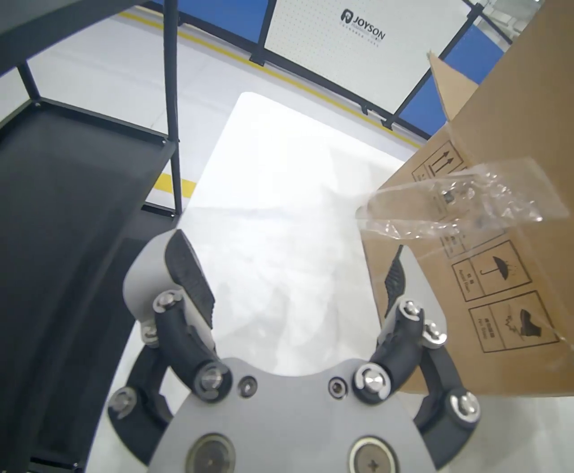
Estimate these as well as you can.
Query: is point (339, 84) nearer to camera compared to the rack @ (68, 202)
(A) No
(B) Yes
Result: (A)
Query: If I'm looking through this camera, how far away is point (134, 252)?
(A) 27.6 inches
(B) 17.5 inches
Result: (A)
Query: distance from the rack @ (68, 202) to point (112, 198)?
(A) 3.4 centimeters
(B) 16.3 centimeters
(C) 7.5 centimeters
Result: (C)
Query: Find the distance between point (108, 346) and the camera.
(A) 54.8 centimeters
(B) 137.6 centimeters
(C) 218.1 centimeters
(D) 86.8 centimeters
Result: (A)
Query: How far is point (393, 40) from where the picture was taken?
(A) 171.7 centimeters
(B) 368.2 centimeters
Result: (A)
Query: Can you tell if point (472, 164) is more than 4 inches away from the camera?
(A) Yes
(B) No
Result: (A)
